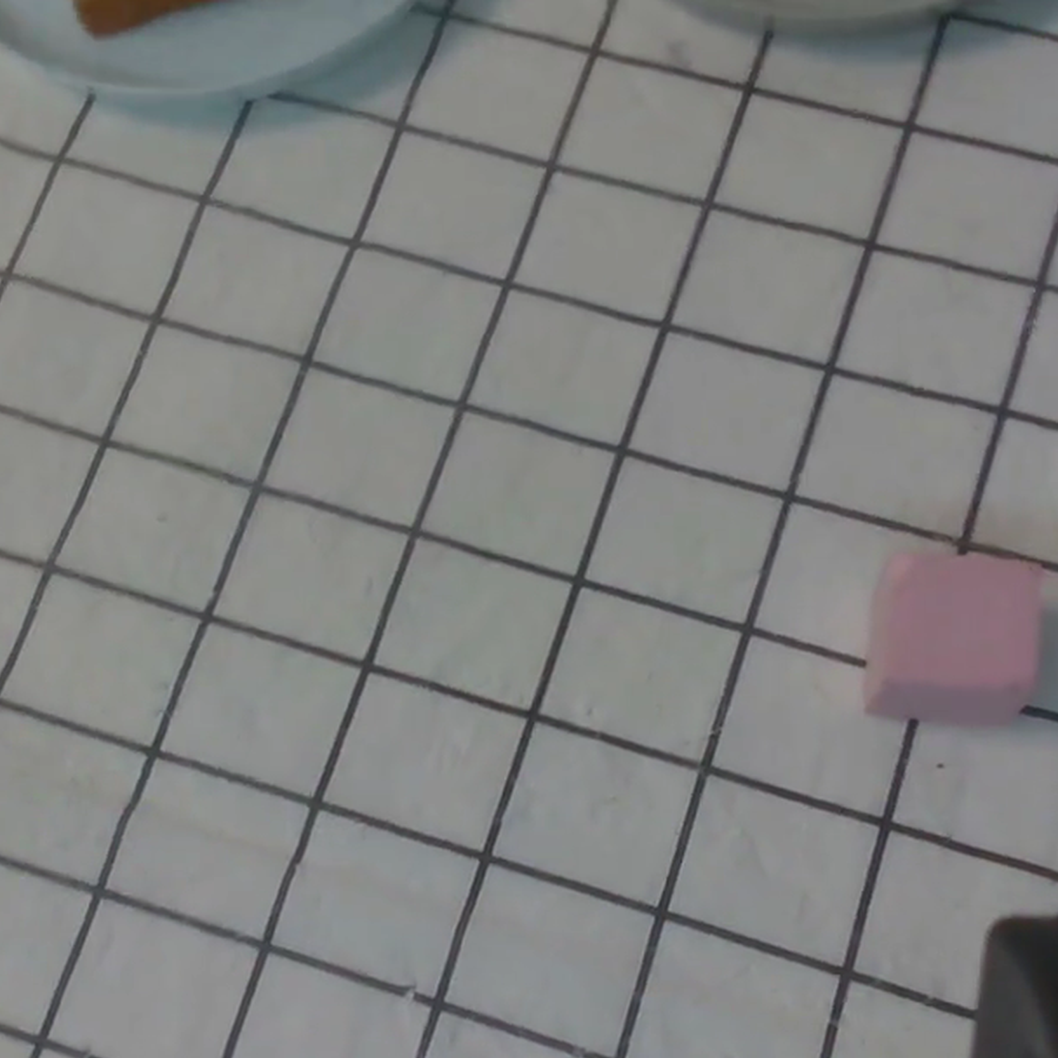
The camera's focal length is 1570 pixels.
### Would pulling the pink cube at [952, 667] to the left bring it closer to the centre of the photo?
yes

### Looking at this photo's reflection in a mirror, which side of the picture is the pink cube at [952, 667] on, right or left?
left

